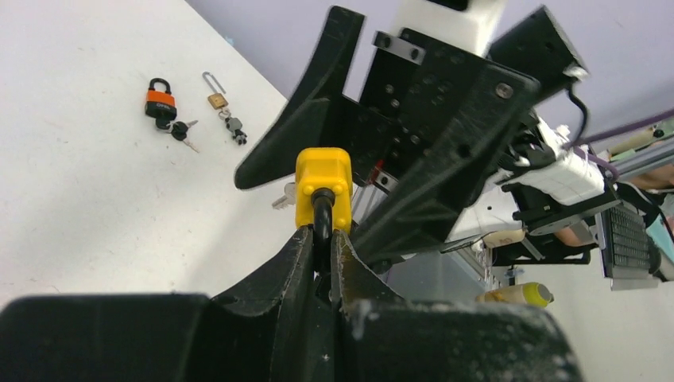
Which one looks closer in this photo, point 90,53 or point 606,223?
point 90,53

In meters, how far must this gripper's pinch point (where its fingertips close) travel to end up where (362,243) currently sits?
0.020

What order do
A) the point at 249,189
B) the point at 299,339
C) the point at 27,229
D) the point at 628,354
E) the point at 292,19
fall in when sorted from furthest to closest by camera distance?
1. the point at 628,354
2. the point at 292,19
3. the point at 27,229
4. the point at 249,189
5. the point at 299,339

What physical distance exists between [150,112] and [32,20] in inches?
7.94

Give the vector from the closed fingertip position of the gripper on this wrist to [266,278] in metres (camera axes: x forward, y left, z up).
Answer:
(-0.061, 0.013, -0.005)

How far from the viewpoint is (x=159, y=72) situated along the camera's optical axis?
606 mm

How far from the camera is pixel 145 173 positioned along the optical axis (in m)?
0.514

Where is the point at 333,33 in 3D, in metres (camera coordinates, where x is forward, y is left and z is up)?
(0.200, 0.001, 0.094)

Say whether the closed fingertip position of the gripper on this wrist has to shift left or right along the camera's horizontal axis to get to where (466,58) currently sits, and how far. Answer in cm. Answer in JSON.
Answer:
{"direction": "right", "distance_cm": 7.3}

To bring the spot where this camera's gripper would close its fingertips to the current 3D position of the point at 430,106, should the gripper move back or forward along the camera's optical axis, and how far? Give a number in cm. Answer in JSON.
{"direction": "forward", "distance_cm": 4.4}

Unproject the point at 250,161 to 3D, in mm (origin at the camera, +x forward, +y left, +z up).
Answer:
(190, 46, 19)

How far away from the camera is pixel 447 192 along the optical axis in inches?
7.39

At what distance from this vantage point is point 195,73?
65.4 cm

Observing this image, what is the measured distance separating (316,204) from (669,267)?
2.702 m

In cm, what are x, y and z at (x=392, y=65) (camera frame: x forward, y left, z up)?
(21.1, -3.5, 8.0)

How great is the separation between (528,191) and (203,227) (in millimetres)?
496

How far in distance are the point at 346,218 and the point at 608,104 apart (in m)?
0.764

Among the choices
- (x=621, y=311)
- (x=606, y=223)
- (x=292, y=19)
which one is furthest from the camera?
(x=621, y=311)

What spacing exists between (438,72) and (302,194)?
10.2 centimetres

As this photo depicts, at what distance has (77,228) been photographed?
16.93 inches

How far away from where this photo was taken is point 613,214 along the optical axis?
632mm

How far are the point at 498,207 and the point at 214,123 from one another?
508 mm

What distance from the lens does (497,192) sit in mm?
529

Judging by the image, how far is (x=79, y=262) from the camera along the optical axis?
16.38 inches

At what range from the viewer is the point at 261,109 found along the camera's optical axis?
728mm

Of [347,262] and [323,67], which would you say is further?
[323,67]

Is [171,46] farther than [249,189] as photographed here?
Yes
